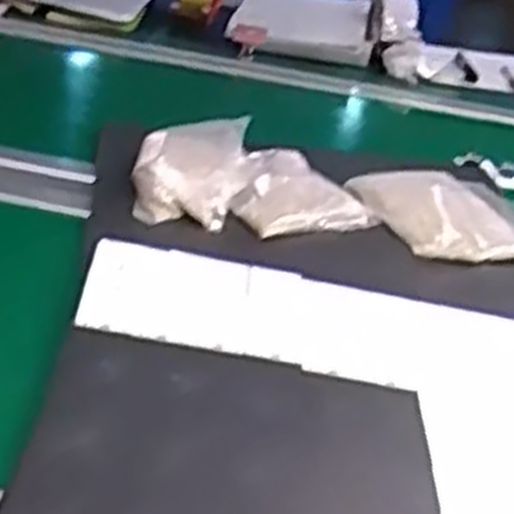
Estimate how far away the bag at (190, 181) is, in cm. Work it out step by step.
Edge pixels: (131, 176), (247, 176)
True size ≈ 12.8 cm
Apparent size = 247 - 131 = 116 px
Focal length ≈ 960 px
Depth = focal length × true size / apparent size = 960 × 12.8 / 116 = 105.9 cm
